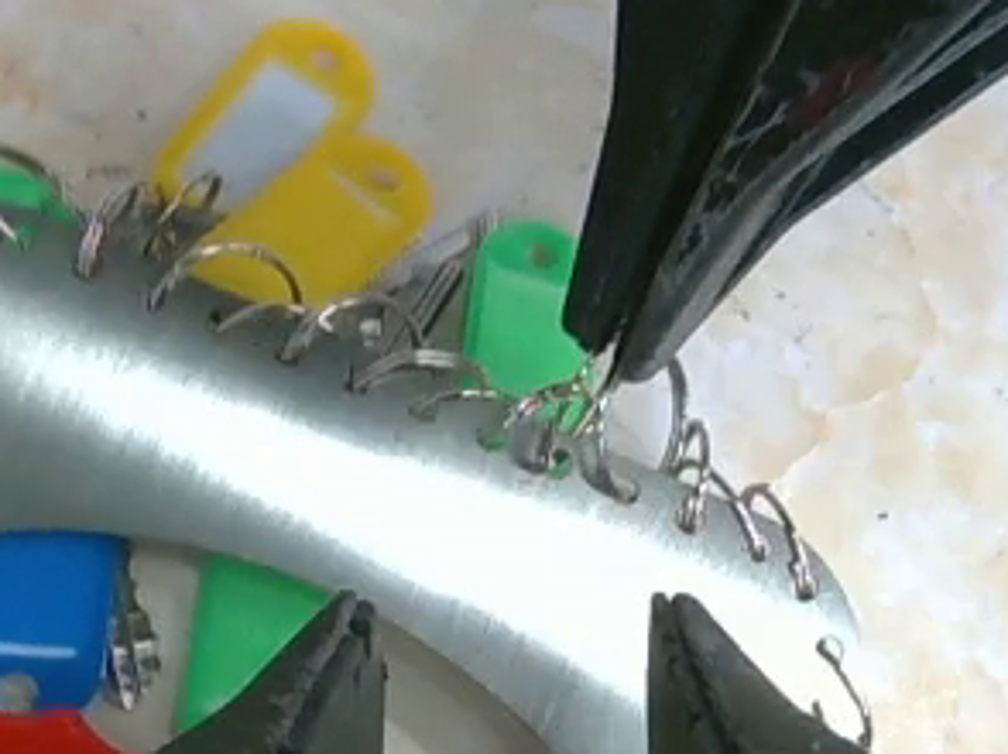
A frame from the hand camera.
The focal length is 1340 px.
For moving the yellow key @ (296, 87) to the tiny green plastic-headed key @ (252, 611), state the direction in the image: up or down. down
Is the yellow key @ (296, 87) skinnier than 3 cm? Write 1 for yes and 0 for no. 1
